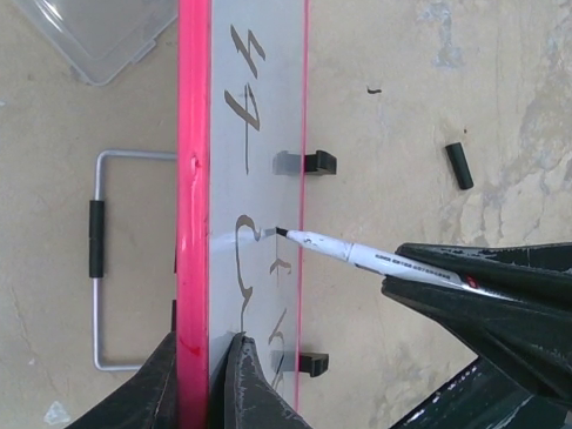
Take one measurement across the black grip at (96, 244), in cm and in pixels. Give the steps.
Physical size ≈ 5.3 cm
Edges: (96, 200), (96, 277)
Size in the image = 277 − 200 = 77 px
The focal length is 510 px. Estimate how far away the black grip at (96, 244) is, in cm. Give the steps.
Depth = focal length × physical size / size in the image = 510 × 5.3 / 77 = 35.1 cm
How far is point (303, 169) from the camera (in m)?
0.373
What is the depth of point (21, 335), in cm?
34.0
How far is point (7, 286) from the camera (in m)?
0.334
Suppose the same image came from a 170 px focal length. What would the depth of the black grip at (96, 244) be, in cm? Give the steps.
Depth = focal length × physical size / size in the image = 170 × 5.3 / 77 = 11.7 cm
